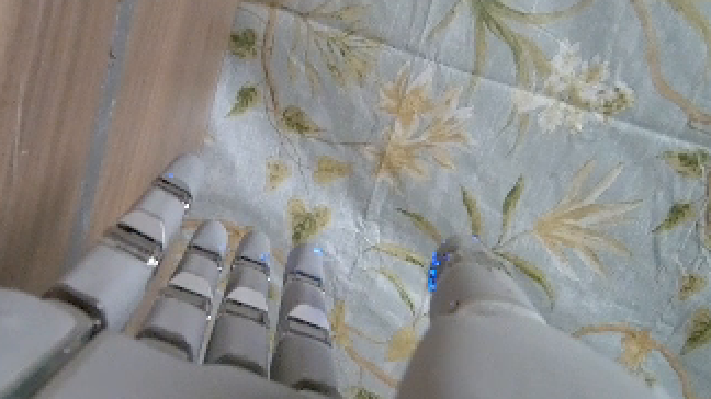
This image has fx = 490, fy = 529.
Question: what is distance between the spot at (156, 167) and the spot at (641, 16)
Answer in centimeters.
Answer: About 42.7 centimeters.

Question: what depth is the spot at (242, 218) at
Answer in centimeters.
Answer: About 48.4 centimeters.

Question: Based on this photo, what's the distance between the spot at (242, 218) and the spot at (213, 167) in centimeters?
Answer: About 5.4 centimeters.

